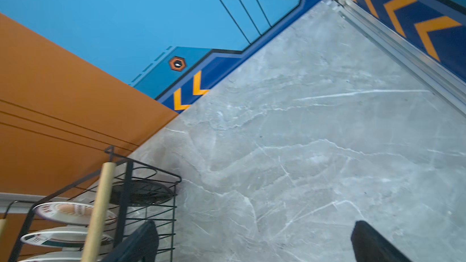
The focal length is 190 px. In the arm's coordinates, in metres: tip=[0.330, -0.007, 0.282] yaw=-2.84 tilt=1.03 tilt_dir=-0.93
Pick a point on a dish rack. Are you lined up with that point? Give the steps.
Dish rack: at (131, 170)
Going straight down, the gripper lands at: (337, 226)
Gap right in the picture ~ -0.349 m
Gap up in the picture ~ 0.096 m
Picture right, in the arm's axes = (cos(yaw), sin(yaw)) = (cos(-2.84), sin(-2.84)) = (-0.955, -0.297)
Picture up, in the arm's axes = (-sin(yaw), cos(yaw)) = (0.297, -0.955)
Move = gap right * picture right + gap up * picture up = -0.349 * (-0.955, -0.297) + 0.096 * (0.297, -0.955) = (0.362, 0.012) m
Goal = tip + move = (0.330, -0.007) + (0.362, 0.012) = (0.692, 0.005) m
Length of the move = sqrt(0.362**2 + 0.012**2) = 0.362 m
Lined up (within 0.02 m)? 0.362 >= 0.02, so no
